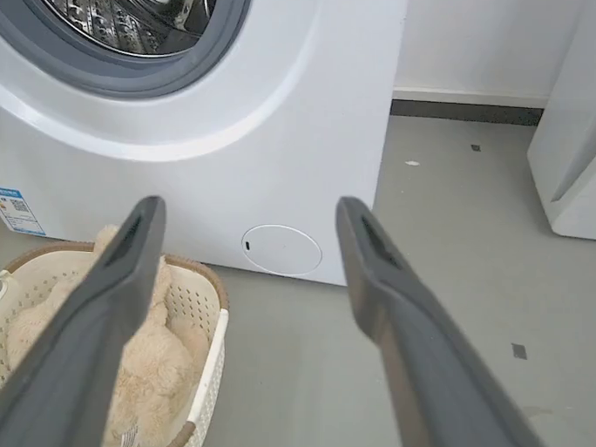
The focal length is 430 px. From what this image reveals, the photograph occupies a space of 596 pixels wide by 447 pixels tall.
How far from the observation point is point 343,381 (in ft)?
1.918

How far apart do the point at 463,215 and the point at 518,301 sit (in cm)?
17.9

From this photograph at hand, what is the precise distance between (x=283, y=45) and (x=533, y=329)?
52.0 cm

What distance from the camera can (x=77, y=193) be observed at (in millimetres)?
596

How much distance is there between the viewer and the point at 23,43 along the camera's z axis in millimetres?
447

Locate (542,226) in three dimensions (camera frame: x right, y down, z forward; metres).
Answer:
(0.410, 0.002, 0.772)

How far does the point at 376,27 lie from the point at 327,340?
0.421m

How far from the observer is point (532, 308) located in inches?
26.18

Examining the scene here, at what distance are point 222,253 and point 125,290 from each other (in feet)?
1.853

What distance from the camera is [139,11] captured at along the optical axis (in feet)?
2.315

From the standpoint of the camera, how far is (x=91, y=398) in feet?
0.214

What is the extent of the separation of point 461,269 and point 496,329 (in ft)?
0.346

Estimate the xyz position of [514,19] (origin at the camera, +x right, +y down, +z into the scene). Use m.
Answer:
(0.401, -0.380, 0.806)

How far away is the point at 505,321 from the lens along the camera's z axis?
2.135ft

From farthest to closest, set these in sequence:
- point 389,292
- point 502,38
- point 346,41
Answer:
point 502,38, point 346,41, point 389,292

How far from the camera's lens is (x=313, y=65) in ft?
1.309

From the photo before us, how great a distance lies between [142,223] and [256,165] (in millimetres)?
412

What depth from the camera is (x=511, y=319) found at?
0.653 meters

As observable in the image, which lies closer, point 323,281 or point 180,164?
point 180,164

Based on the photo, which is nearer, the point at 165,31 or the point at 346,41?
the point at 346,41

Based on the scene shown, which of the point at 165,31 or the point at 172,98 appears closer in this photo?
the point at 172,98

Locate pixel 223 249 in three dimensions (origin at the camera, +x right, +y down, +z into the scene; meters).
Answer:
(-0.111, 0.038, 0.633)

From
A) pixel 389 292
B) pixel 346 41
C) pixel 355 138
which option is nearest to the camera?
pixel 389 292
